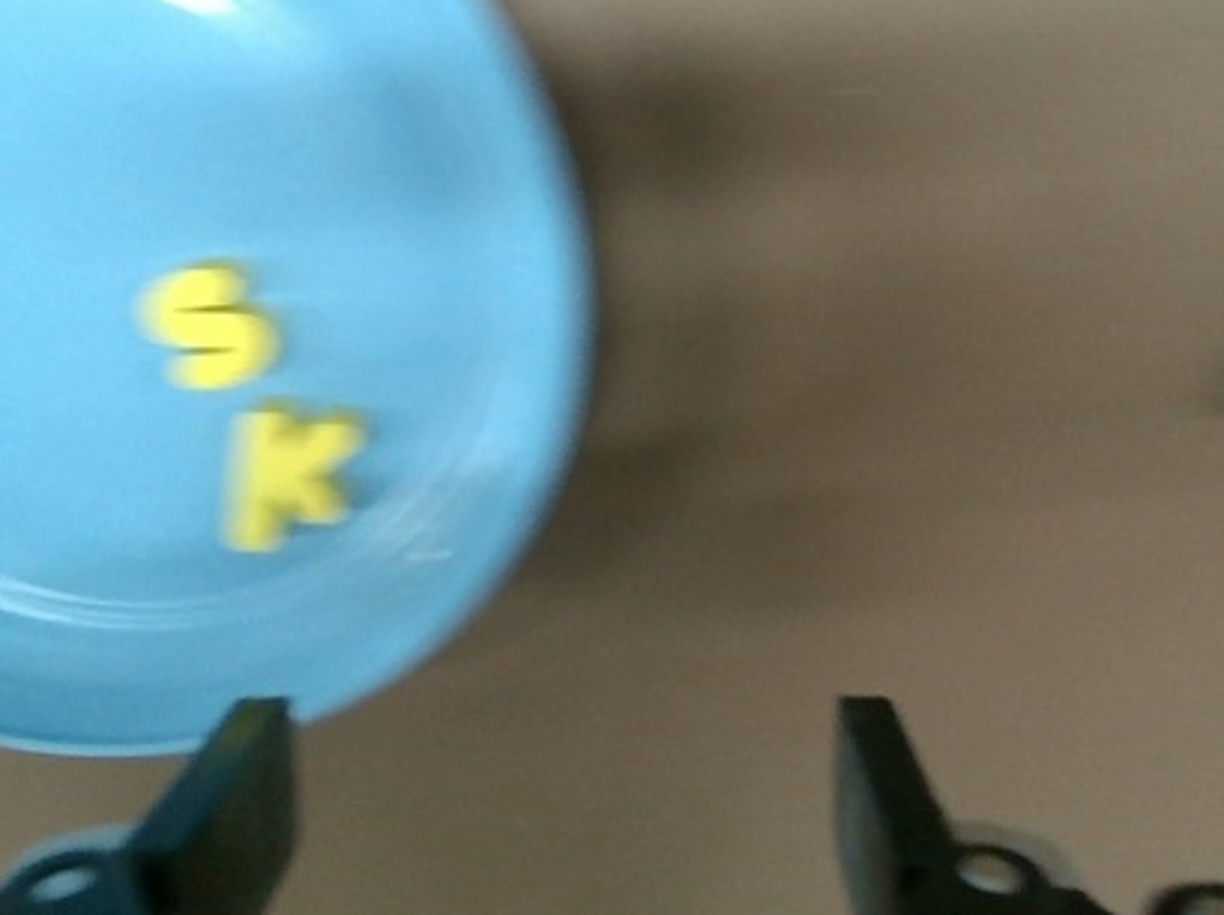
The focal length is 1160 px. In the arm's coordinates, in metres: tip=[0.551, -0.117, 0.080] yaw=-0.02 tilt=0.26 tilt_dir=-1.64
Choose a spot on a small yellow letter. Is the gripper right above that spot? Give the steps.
Small yellow letter: at (285, 453)
Where the gripper would land: (592, 466)
Offset right in the picture ≈ -0.061 m
Offset up in the picture ≈ 0.009 m
Picture right, in the arm's axes = (cos(yaw), sin(yaw)) = (cos(-0.02), sin(-0.02)) = (1.000, -0.020)
Picture up, in the arm's axes = (-sin(yaw), cos(yaw)) = (0.020, 1.000)
Move = offset right × picture right + offset up × picture up = -0.061 × (1.000, -0.020) + 0.009 × (0.020, 1.000) = (-0.061, 0.010) m
New position = tip + move = (0.551, -0.117) + (-0.061, 0.010) = (0.490, -0.107) m
Length of the move = √((-0.061)² + 0.010²) = 0.062 m
Lined up (within 0.02 m)? 0.062 ≥ 0.02, so no
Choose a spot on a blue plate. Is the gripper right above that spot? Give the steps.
Blue plate: at (133, 261)
Where the gripper would land: (592, 466)
Offset right in the picture ≈ -0.087 m
Offset up in the picture ≈ 0.048 m
Picture right, in the arm's axes = (cos(yaw), sin(yaw)) = (cos(-0.02), sin(-0.02)) = (1.000, -0.020)
Picture up, in the arm's axes = (-sin(yaw), cos(yaw)) = (0.020, 1.000)
Move = offset right × picture right + offset up × picture up = -0.087 × (1.000, -0.020) + 0.048 × (0.020, 1.000) = (-0.086, 0.050) m
New position = tip + move = (0.551, -0.117) + (-0.086, 0.050) = (0.465, -0.067) m
Length of the move = √((-0.086)² + 0.050²) = 0.099 m
Lined up (within 0.02 m)? 0.099 ≥ 0.02, so no
